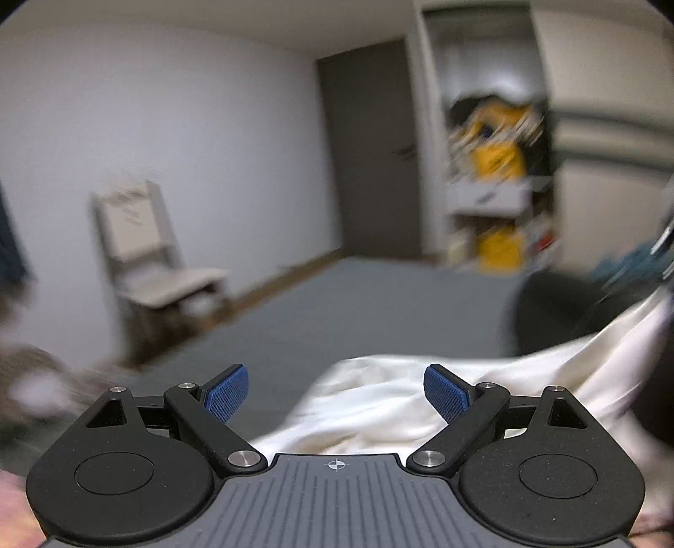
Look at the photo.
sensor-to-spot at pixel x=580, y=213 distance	1.5 m
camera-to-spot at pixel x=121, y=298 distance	1.2 m
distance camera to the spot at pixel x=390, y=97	2.3 m
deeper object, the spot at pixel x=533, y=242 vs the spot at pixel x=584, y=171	the spot at pixel x=533, y=242
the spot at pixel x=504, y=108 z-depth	1.6 m
